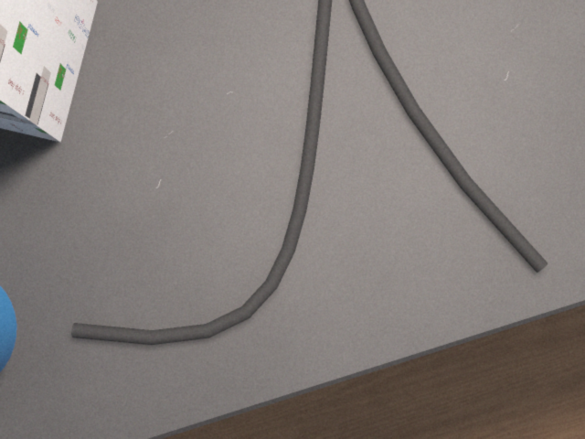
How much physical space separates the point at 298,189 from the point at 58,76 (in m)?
0.107

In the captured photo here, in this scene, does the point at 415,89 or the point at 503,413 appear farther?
the point at 503,413

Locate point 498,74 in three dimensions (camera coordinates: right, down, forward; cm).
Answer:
(8.8, -6.2, 39.0)

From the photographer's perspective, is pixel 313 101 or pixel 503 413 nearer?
pixel 313 101

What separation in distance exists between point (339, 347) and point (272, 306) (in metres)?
0.032

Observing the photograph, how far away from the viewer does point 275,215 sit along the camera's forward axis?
1.262ft

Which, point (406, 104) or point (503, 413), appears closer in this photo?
point (406, 104)

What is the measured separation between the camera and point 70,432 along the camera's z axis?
1.235ft

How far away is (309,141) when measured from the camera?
0.382m

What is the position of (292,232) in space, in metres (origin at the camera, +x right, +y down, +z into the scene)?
(0.000, 0.005, 0.378)

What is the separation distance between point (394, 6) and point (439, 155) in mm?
68

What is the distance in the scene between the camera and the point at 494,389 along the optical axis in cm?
101.6

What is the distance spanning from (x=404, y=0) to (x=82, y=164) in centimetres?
15.5

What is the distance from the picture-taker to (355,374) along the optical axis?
379 millimetres

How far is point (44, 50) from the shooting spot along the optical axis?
0.339 metres

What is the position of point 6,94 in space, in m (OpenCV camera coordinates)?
(-0.098, -0.043, 0.312)

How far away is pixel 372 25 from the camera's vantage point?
38.7cm

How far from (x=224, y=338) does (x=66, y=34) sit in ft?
0.455

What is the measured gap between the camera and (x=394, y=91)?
15.22 inches

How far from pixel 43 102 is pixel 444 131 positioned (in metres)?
0.165

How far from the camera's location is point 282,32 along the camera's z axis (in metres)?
0.392
